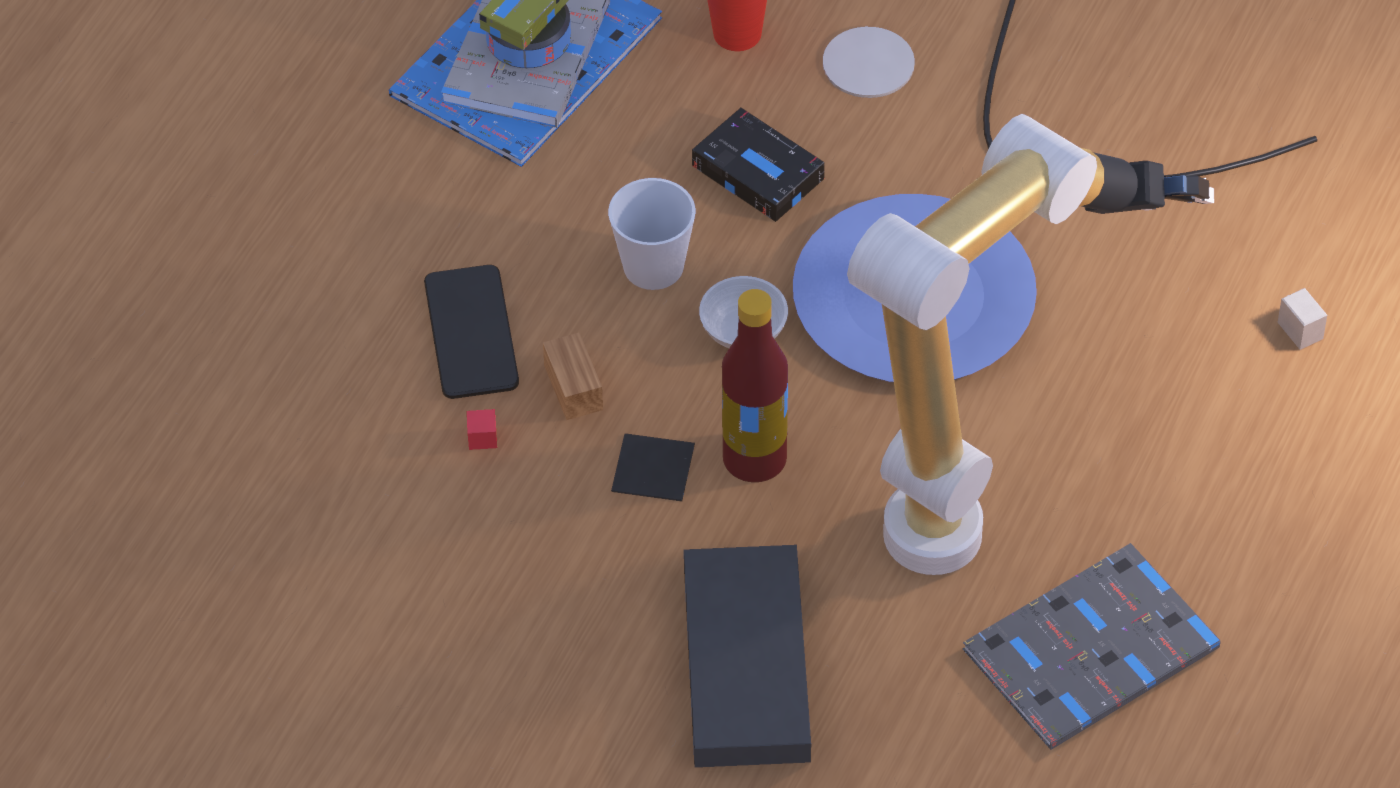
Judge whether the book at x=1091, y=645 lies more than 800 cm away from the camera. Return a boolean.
False
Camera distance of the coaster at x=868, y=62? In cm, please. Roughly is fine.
419 cm
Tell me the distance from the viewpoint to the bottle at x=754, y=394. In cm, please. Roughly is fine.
377 cm
